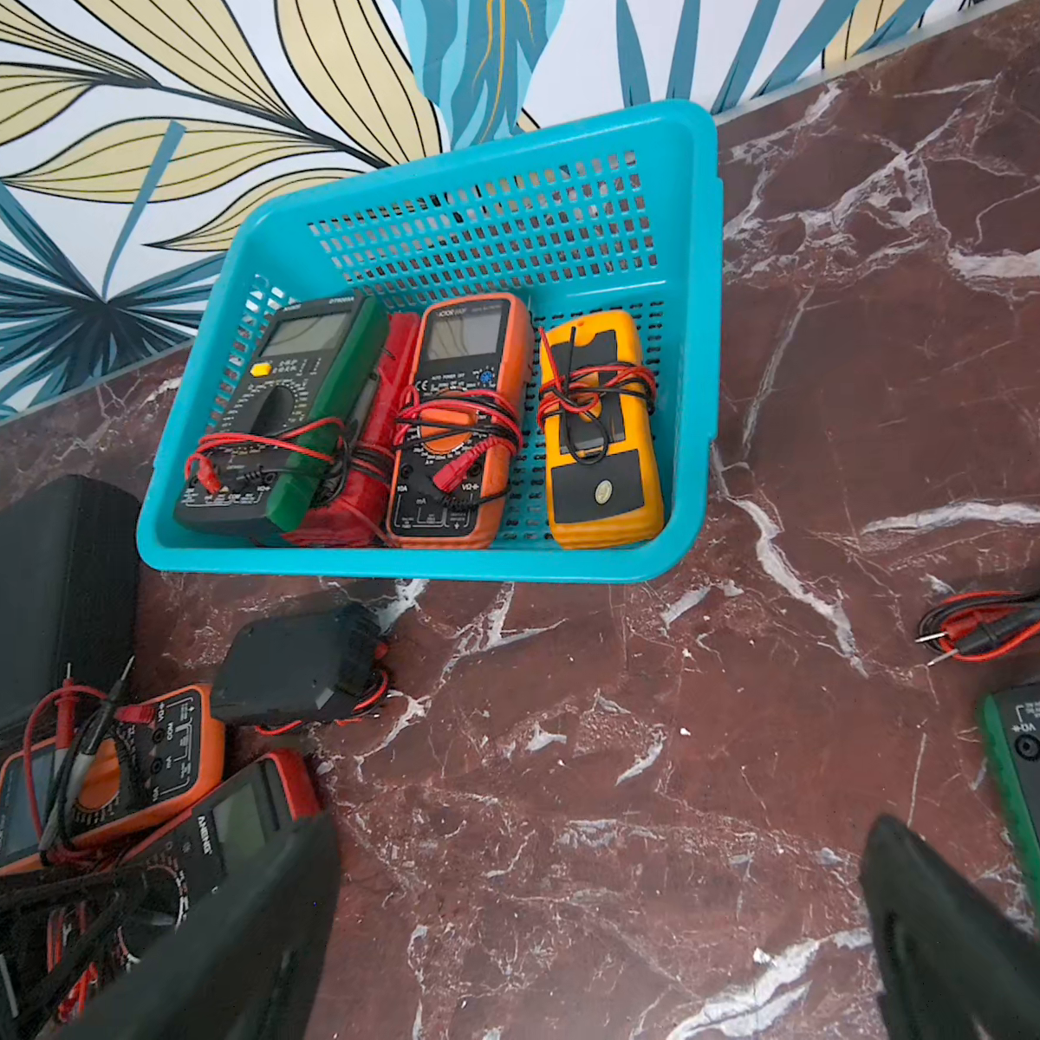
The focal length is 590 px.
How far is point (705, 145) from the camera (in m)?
0.316
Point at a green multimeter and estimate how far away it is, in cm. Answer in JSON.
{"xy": [301, 384], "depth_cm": 37.2}
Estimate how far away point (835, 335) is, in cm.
37.3
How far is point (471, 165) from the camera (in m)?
0.377
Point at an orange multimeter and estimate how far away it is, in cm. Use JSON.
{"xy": [468, 373], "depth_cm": 39.7}
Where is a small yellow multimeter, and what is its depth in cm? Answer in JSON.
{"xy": [595, 377], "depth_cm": 36.6}
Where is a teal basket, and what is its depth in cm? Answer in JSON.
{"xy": [572, 214], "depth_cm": 39.4}
